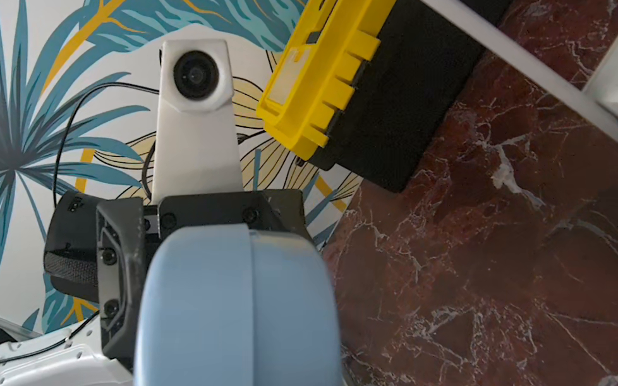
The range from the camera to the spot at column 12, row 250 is 590 mm.
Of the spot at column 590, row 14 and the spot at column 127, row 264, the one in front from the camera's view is the spot at column 127, row 264.
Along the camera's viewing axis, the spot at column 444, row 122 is 545 mm out.
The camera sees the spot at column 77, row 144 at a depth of 580 mm.
